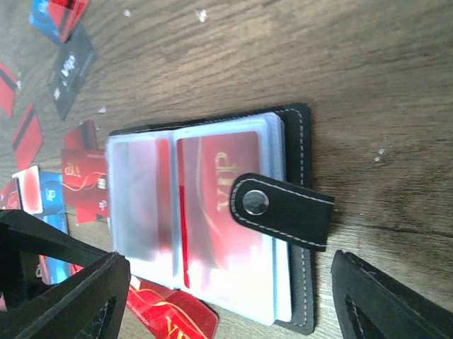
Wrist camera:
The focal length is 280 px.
Query: How far back from the lens is the red VIP card at (83, 171)?
A) 26 millimeters
B) 116 millimeters
C) 244 millimeters
D) 55 millimeters
Result: C
Query: Determine the displacement, expressed in the gripper frame, that brings the fingertips to the blue VIP card at (39, 18).
A) right by 197 millimeters; down by 94 millimeters; forward by 250 millimeters
B) left by 197 millimeters; down by 94 millimeters; forward by 250 millimeters
C) left by 197 millimeters; up by 94 millimeters; forward by 250 millimeters
D) right by 197 millimeters; up by 94 millimeters; forward by 250 millimeters
Result: C
Query: I need the offset from my fingertips to the card holder at (294, 114) along my own left/right, up/down and forward/back axes.
A) right by 28 millimeters; down by 42 millimeters; forward by 48 millimeters
B) left by 28 millimeters; up by 42 millimeters; forward by 48 millimeters
C) left by 28 millimeters; down by 42 millimeters; forward by 48 millimeters
D) right by 28 millimeters; up by 42 millimeters; forward by 48 millimeters
Result: D
Query: how do i move the hand so it points straight at the dark grey VIP card at (76, 58), left/right and up/down
A) right by 138 millimeters; down by 58 millimeters
B) left by 138 millimeters; down by 58 millimeters
C) left by 138 millimeters; up by 58 millimeters
D) right by 138 millimeters; up by 58 millimeters
Result: C
Query: In this picture, the red VIP card at (83, 171) is left of the gripper or right?
A) right
B) left
Result: B
